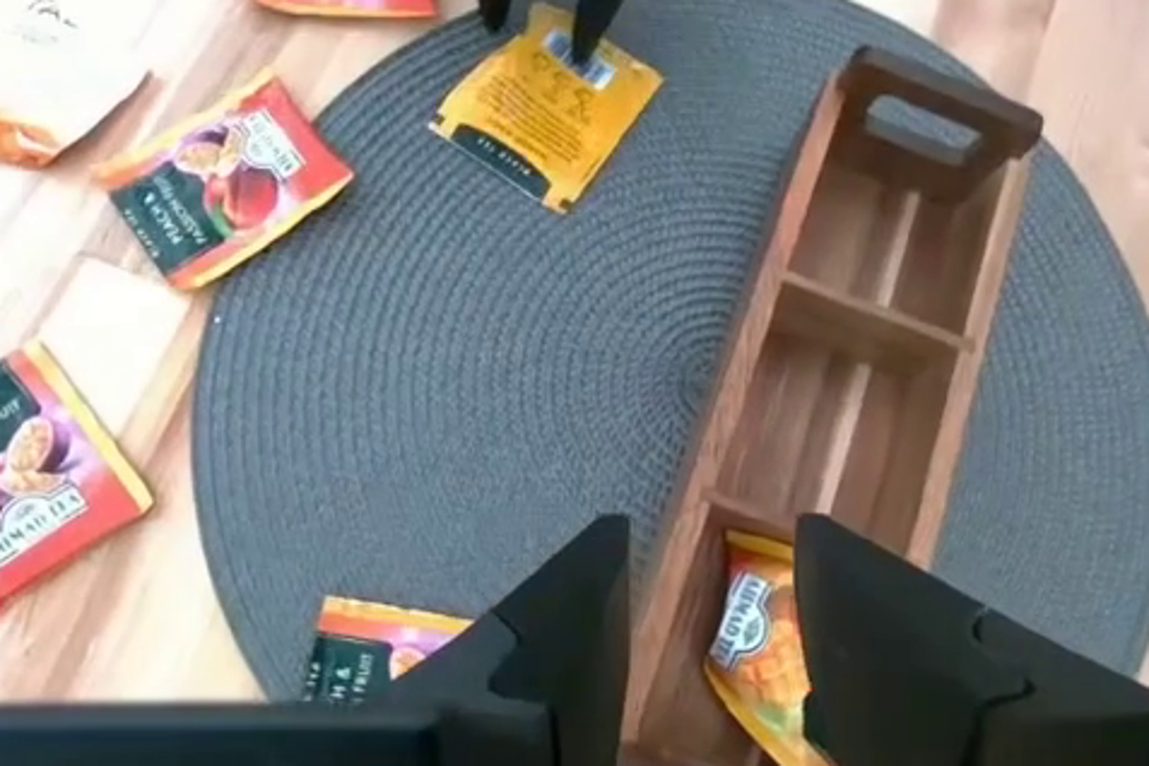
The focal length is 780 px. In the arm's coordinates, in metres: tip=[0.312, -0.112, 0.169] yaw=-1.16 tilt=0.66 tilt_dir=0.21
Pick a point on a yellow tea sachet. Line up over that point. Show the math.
Yellow tea sachet: pixel (538, 112)
Where the gripper would land: (601, 616)
Gap right in the image ≈ -0.030 m
Gap up in the image ≈ 0.194 m
Image right, in the arm's axes = (cos(yaw), sin(yaw)) = (cos(-1.16), sin(-1.16)) = (0.399, -0.917)
Image up, in the arm's axes = (-sin(yaw), cos(yaw)) = (0.917, 0.399)
Move = gap right · image right + gap up · image up = -0.030 · (0.399, -0.917) + 0.194 · (0.917, 0.399) = (0.166, 0.105) m
New position = tip + move = (0.312, -0.112) + (0.166, 0.105) = (0.478, -0.007) m
Length of the move = √(0.166² + 0.105²) = 0.196 m
Lined up already (within 0.02 m)? 0.196 ≥ 0.02, so no
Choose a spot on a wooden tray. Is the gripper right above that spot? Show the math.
Wooden tray: pixel (834, 425)
Where the gripper would land: (601, 616)
Gap right in the image ≈ 0.084 m
Gap up in the image ≈ 0.068 m
Image right, in the arm's axes = (cos(yaw), sin(yaw)) = (cos(-1.16), sin(-1.16)) = (0.399, -0.917)
Image up, in the arm's axes = (-sin(yaw), cos(yaw)) = (0.917, 0.399)
Move = gap right · image right + gap up · image up = 0.084 · (0.399, -0.917) + 0.068 · (0.917, 0.399) = (0.096, -0.050) m
New position = tip + move = (0.312, -0.112) + (0.096, -0.050) = (0.408, -0.162) m
Length of the move = √(0.096² + (-0.050)²) = 0.108 m
Lined up (within 0.02 m)? 0.108 ≥ 0.02, so no
